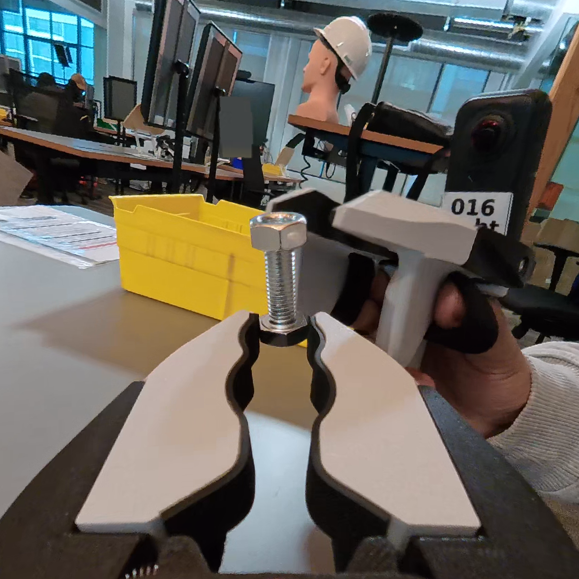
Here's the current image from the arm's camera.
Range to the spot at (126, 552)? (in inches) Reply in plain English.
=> Measured from the camera, the spot at (126, 552) is 2.1 inches away.
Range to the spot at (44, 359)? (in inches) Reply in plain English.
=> Measured from the camera, the spot at (44, 359) is 11.4 inches away.
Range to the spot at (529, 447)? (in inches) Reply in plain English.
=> Measured from the camera, the spot at (529, 447) is 8.8 inches away.
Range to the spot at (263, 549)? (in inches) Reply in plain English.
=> Measured from the camera, the spot at (263, 549) is 6.9 inches away.
